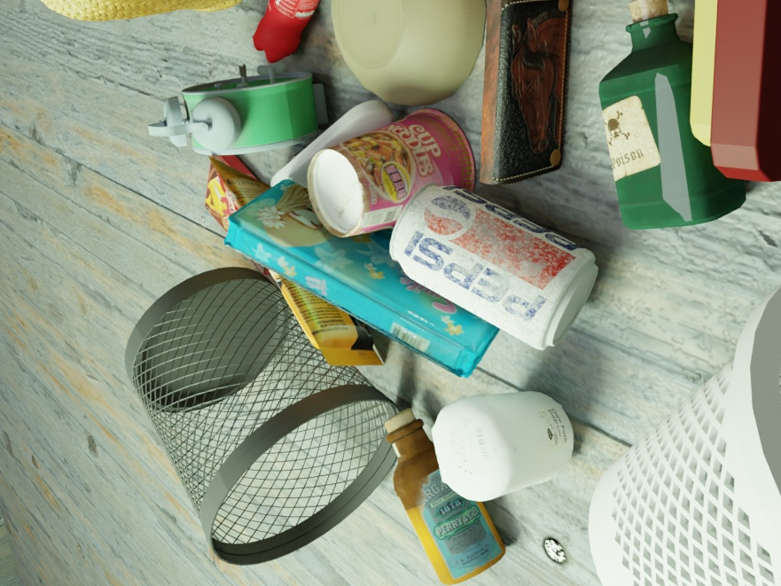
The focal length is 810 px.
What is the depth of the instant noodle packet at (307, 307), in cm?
77.3
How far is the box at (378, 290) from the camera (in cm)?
65.9
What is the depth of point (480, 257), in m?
0.554
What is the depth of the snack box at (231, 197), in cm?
92.6
